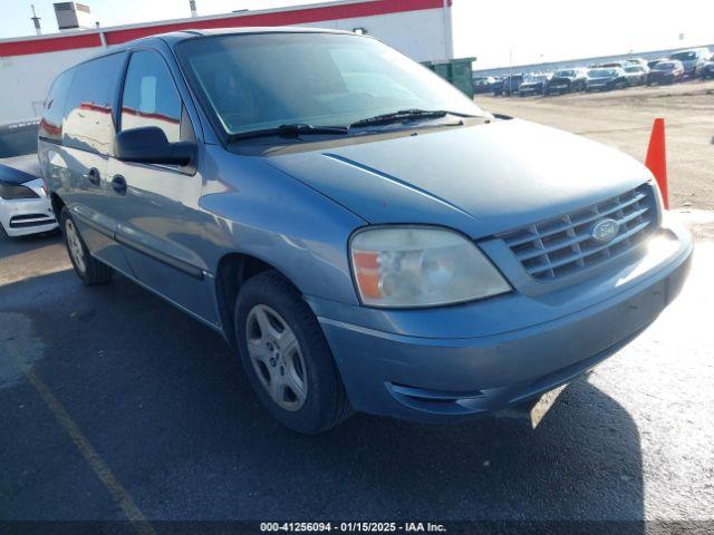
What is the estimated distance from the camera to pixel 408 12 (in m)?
15.3

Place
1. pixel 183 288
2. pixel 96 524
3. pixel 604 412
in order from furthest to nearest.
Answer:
pixel 183 288 → pixel 604 412 → pixel 96 524

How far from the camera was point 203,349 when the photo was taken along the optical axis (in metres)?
3.68

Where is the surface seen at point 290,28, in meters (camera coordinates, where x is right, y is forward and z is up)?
(-0.41, 3.50, 1.48)

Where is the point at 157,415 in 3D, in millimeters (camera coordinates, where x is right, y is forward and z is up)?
(-1040, 2959, -772)

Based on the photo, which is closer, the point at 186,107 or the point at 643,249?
the point at 643,249

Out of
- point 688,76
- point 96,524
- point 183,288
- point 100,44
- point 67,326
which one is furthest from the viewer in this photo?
point 688,76

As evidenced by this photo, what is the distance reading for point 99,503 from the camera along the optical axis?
2338 mm

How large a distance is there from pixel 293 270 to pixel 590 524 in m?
1.42

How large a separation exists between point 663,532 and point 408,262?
128 centimetres

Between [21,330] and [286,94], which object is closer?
[286,94]

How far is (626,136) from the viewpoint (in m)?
12.4

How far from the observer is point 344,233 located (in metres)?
2.03

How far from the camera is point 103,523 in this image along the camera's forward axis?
87.6 inches

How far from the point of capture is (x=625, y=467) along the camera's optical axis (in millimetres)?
2291

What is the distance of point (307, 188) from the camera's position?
7.22 feet

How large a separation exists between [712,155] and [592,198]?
852 cm

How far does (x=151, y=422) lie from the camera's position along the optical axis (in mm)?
2891

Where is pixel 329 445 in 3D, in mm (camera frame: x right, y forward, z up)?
(-125, 2596, -815)

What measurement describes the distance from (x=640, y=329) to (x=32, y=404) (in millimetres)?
3165

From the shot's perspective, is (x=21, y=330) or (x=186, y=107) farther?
(x=21, y=330)

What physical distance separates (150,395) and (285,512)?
1326 millimetres

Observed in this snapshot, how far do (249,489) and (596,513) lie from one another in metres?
1.35
